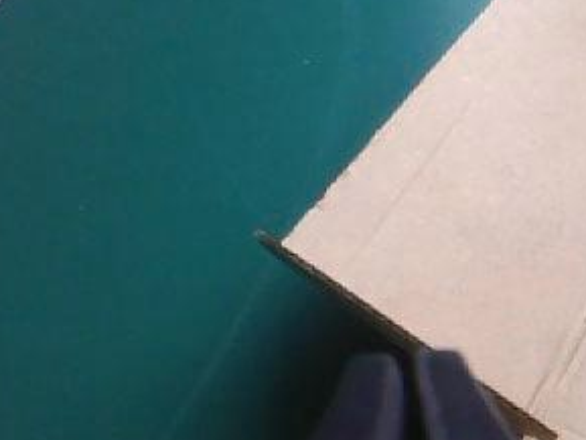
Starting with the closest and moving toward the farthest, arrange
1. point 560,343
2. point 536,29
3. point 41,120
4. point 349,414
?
point 349,414, point 560,343, point 536,29, point 41,120

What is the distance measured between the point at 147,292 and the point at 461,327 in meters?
0.133

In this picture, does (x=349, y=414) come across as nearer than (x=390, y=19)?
Yes

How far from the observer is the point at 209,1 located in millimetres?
537

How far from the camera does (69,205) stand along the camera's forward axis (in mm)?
427

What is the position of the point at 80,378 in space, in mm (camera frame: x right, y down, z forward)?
(-72, 54, 358)

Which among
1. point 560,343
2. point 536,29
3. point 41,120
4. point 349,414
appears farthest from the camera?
point 41,120

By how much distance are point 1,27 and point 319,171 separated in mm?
218

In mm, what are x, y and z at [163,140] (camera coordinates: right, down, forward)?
(-57, -35, 452)

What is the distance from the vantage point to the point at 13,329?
1.246ft

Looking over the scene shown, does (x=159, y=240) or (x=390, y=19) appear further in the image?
(x=390, y=19)

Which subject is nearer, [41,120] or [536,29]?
[536,29]

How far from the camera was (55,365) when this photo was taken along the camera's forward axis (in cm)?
36.4

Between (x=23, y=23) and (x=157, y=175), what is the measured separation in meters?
0.160

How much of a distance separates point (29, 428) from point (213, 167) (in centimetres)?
13.7

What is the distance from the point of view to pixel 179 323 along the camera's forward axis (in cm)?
37.0

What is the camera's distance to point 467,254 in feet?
1.020

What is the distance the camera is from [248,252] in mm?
392

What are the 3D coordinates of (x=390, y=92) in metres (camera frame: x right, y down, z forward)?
(0.045, -0.059, 0.456)

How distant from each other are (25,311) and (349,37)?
0.208 metres

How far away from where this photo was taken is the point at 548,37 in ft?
1.199

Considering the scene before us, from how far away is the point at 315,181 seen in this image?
41.7 cm

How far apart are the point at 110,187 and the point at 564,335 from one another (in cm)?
21.0
